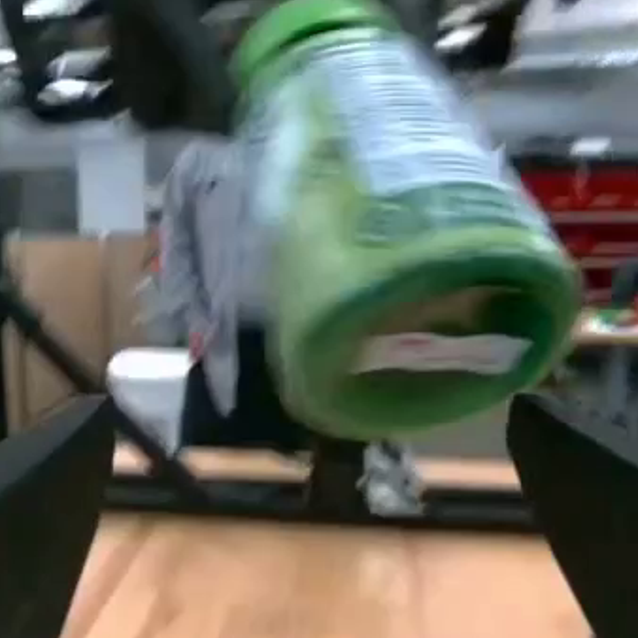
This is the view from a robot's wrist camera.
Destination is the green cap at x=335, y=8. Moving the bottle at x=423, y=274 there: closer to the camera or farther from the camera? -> farther
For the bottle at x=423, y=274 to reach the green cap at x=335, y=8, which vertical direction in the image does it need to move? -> up
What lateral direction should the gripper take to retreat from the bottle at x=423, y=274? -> left
